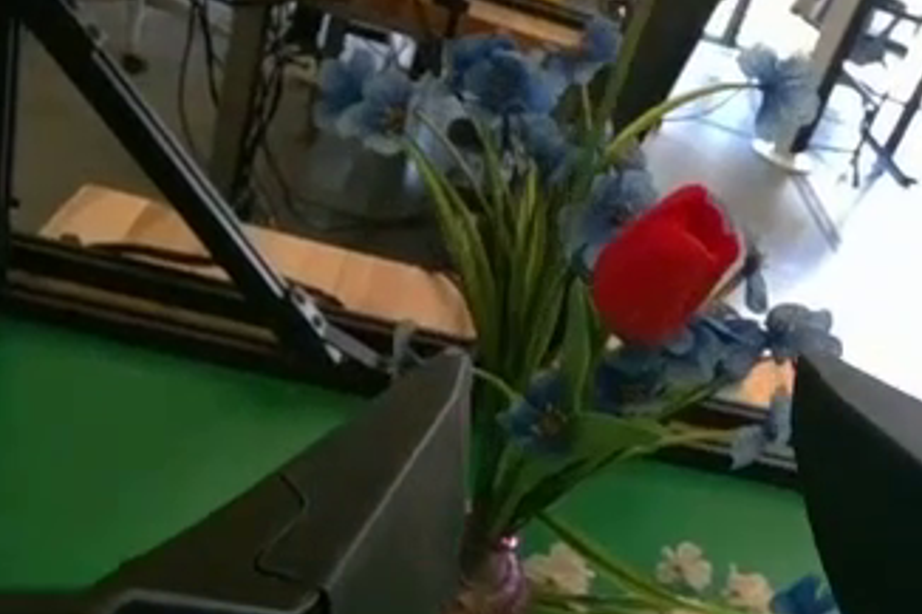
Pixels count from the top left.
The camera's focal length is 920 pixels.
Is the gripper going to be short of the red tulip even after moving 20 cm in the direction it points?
No
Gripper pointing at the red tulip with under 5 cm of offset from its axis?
Yes
